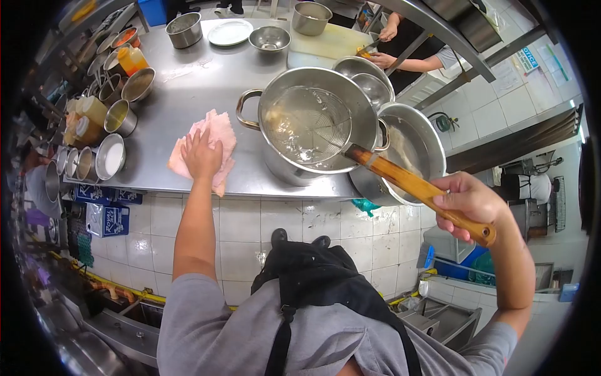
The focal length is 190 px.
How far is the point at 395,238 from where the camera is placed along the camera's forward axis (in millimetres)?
1575

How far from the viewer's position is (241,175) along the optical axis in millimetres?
537

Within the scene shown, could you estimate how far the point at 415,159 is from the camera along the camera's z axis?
573 millimetres

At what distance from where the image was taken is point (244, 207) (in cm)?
133.7

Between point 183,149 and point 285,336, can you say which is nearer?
point 285,336

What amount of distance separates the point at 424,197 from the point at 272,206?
120.4 centimetres

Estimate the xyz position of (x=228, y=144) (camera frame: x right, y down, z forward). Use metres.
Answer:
(-0.209, -0.117, 0.521)

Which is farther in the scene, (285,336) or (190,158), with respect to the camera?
(190,158)

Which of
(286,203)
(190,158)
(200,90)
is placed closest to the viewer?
(190,158)

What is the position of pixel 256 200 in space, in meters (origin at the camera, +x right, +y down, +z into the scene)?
(-0.318, 0.111, 1.352)

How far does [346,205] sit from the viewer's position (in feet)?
5.03

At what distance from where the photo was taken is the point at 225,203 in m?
1.32

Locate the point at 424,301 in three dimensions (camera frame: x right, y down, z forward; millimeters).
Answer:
(1227, 1155, 1356)

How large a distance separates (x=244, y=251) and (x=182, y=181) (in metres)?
0.87

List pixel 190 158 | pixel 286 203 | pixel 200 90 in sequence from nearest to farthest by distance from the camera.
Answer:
pixel 190 158 → pixel 200 90 → pixel 286 203

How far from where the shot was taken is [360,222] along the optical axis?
1.51m

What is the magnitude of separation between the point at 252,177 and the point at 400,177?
400 millimetres

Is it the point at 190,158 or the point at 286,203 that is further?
the point at 286,203

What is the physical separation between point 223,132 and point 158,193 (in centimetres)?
108.1

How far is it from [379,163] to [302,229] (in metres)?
1.15

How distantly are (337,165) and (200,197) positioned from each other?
0.32 m

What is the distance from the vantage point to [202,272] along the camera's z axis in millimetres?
287

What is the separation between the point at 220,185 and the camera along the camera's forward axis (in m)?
0.50
